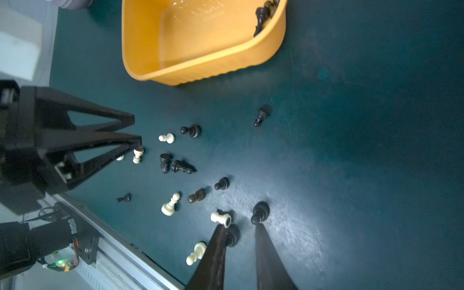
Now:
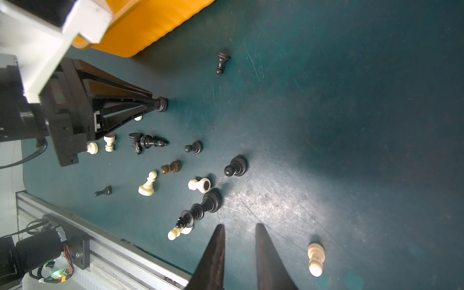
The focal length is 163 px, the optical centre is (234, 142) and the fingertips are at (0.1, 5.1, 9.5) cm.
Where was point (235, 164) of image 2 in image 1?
[260, 213]
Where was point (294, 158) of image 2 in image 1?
[313, 219]
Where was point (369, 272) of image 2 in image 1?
out of view
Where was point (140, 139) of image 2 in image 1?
[170, 161]
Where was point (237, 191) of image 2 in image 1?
[255, 233]
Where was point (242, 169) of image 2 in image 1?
[265, 216]
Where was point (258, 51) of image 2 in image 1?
[296, 117]
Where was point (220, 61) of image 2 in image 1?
[259, 117]
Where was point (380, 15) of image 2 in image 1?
[409, 120]
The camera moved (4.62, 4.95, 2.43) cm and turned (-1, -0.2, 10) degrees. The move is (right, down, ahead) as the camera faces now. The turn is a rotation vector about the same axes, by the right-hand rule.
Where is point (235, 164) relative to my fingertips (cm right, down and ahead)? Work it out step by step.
Match in image 1: (260, 213)
Lens distortion: small, but non-square pixels can throw off triangulation
Depth by eye ≈ 18.8 cm
Right of the camera = (x - centre x) · depth / focal length = (235 - 234) · 18.8 / 163 = 0.1 cm
Down from the camera = (y - centre y) · depth / focal length = (164 - 142) · 18.8 / 163 = 2.5 cm
From the fingertips = (right, down, depth) - fingertips = (0.1, 2.5, 18.8) - (0.1, 5.1, 9.5) = (0.0, -2.6, 9.3) cm
Between the fingers? no
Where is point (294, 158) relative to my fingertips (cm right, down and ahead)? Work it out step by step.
Match in image 1: (313, 219)
Lens distortion: small, but non-square pixels can throw off triangulation
Depth by eye ≈ 17.5 cm
Right of the camera = (x - centre x) · depth / focal length = (294 - 234) · 17.5 / 163 = 6.4 cm
Down from the camera = (y - centre y) · depth / focal length = (158 - 142) · 17.5 / 163 = 1.7 cm
From the fingertips = (right, down, depth) - fingertips = (6.4, 1.7, 17.5) - (0.1, 5.1, 9.5) = (6.3, -3.4, 8.0) cm
Between the fingers? no
